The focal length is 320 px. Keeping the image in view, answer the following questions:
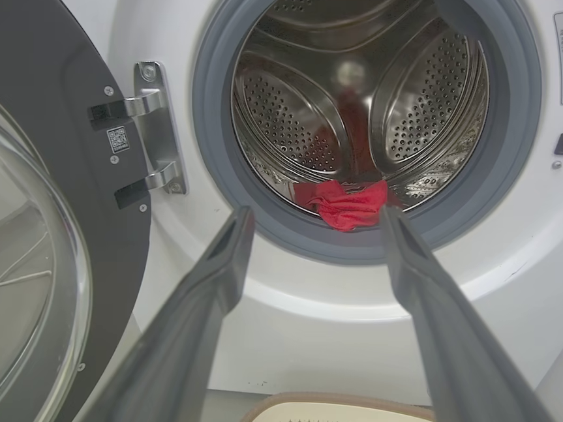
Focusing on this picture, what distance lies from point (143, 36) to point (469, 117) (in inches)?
23.48

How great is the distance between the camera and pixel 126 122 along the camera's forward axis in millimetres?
298

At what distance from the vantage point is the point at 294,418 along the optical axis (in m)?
0.444

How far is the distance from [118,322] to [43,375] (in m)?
0.106

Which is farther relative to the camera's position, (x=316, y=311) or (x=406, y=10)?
(x=406, y=10)

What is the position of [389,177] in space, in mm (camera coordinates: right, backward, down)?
(250, -722, -78)

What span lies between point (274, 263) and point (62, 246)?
0.250m

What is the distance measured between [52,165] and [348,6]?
1.785 ft

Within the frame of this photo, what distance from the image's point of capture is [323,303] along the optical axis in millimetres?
443

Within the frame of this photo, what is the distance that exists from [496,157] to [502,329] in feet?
0.789

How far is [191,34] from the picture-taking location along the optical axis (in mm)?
298

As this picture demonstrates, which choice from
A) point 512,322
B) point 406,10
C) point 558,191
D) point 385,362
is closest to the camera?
point 558,191

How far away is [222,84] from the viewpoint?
31.6 cm

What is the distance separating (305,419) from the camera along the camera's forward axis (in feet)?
1.458

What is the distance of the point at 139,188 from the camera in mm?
329

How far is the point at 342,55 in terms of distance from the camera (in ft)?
2.006

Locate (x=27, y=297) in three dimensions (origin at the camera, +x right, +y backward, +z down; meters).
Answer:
(-0.197, -0.274, 0.067)

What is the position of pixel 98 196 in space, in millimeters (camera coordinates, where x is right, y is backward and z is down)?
(-155, -293, -12)

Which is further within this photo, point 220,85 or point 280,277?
point 280,277

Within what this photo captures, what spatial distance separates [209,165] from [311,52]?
1.288 ft

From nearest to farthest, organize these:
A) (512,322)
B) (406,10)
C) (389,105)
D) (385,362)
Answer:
(512,322), (385,362), (406,10), (389,105)

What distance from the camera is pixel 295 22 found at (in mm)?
594
